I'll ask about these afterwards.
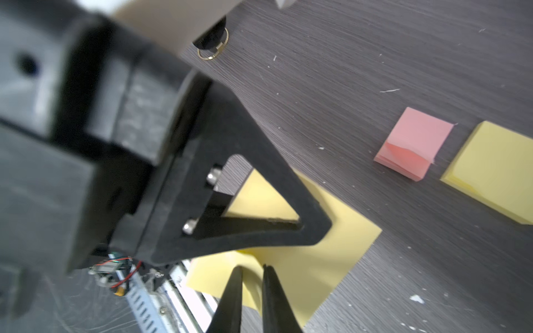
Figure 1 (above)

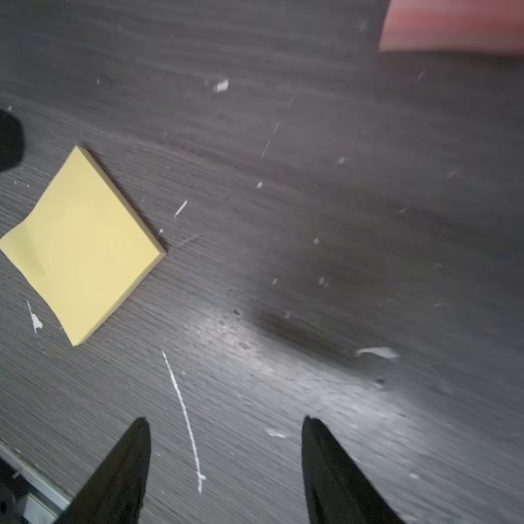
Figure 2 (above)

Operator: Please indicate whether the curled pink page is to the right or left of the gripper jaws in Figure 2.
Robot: right
